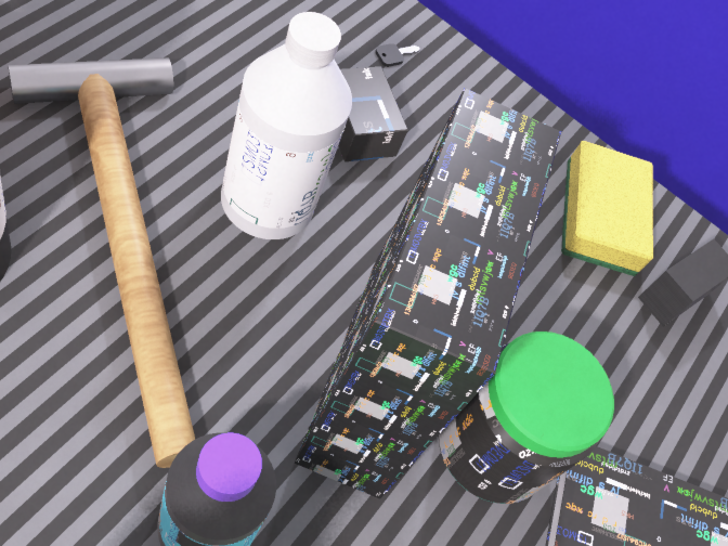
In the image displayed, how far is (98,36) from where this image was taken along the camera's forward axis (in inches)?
26.74

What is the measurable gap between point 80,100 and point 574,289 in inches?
15.30

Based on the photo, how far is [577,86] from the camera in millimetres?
1040

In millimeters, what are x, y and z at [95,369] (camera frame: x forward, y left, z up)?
(546, 165, -60)

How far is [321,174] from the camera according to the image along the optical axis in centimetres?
57.9

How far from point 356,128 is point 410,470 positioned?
0.253m

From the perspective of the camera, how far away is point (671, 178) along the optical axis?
3.409 ft

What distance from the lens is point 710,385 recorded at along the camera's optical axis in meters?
0.658

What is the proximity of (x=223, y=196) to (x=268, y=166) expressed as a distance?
0.077m

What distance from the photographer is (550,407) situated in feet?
1.627

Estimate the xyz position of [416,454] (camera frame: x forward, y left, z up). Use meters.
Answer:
(0.480, -0.029, -0.099)

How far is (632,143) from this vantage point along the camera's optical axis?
1.043 meters

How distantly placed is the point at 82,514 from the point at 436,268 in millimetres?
255

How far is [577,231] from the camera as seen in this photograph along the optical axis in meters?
0.665

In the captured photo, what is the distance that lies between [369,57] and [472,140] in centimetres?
31.3

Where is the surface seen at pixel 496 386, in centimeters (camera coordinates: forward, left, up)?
(49.6, -7.5, -6.4)

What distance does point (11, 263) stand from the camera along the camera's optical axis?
0.568 metres

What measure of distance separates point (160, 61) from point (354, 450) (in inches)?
12.92
